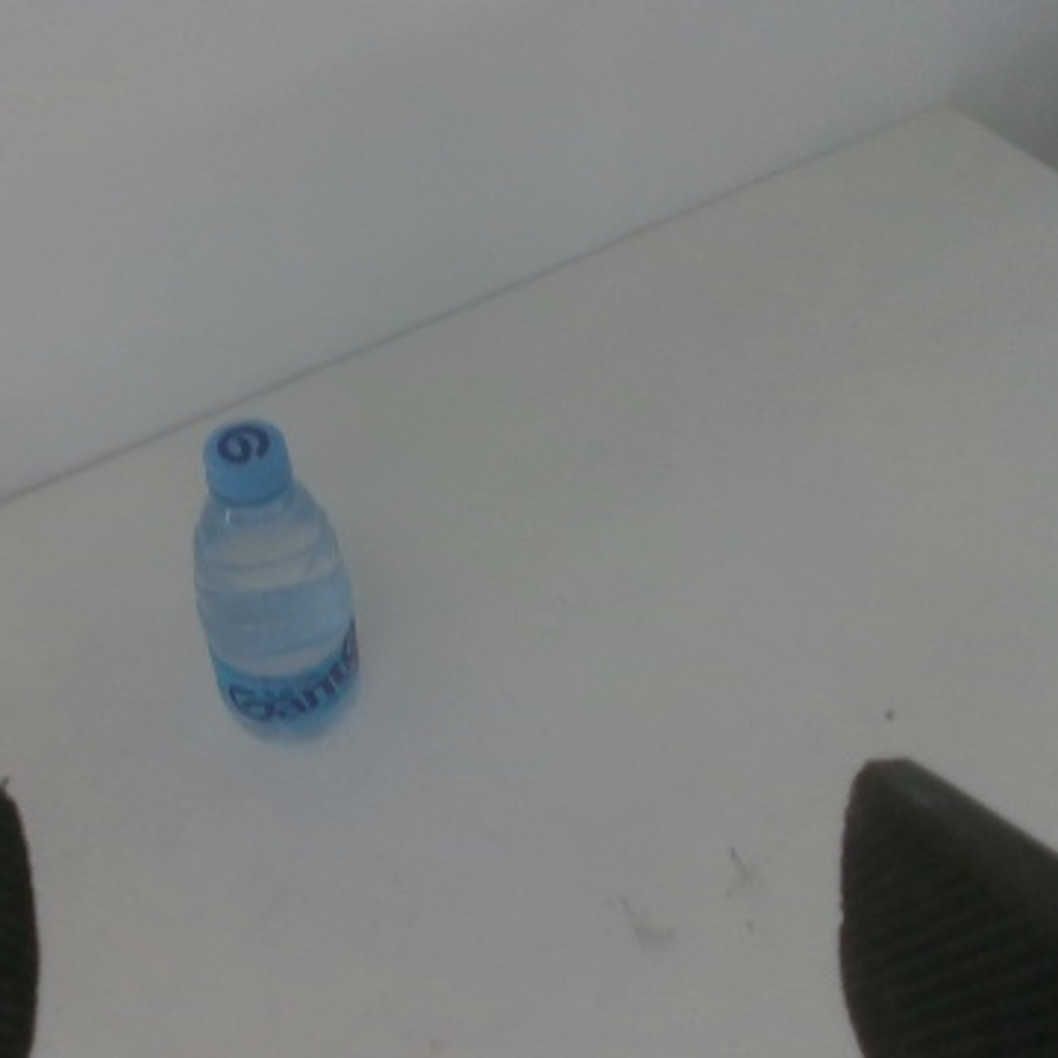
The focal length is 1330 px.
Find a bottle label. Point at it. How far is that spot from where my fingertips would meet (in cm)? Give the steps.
Where the fingertips would meet: pixel (452, 856), depth ≈ 11.9 cm
Bottle label: pixel (274, 700), depth ≈ 56.9 cm
Ahead = object depth - fingertip depth = 56.9 - 11.9 = 45.0 cm
Right of the fingertips ≈ -6.2 cm
Down from the fingertips ≈ 4.2 cm
Straight-line distance = √(ahead² + right² + down²) = √(45.0² + (-6.2)² + 4.2²) = 45.6 cm
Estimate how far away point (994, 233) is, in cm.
79.1
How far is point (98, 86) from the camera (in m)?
0.583
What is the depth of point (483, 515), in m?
0.683
